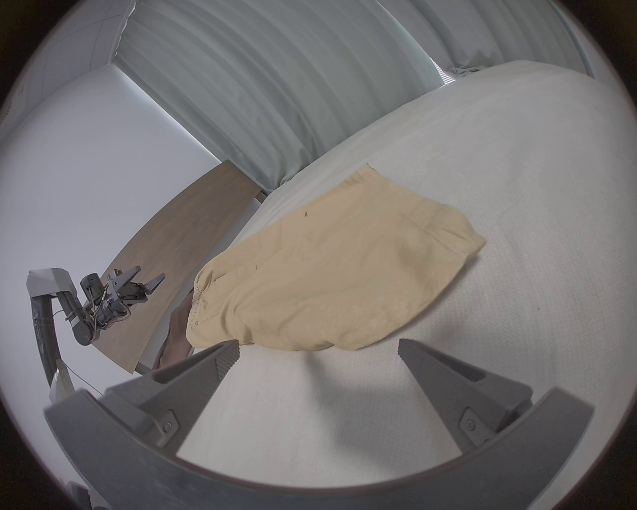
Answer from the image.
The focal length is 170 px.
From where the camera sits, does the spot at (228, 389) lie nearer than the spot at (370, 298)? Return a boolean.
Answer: false
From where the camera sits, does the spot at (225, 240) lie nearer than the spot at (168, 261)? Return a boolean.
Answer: false
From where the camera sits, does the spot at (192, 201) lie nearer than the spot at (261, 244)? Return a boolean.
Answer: false
